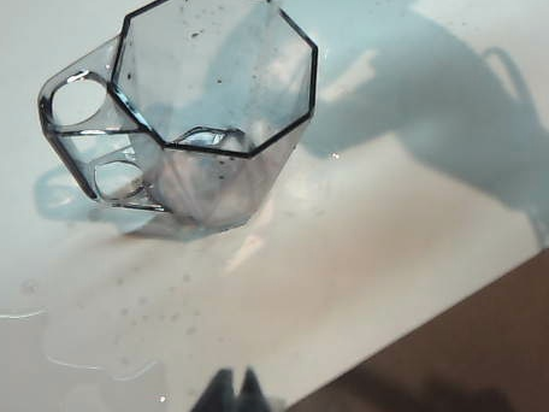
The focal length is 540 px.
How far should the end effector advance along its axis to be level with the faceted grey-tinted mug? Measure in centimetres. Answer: 21 centimetres
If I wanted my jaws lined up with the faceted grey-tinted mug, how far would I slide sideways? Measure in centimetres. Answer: 5 centimetres left
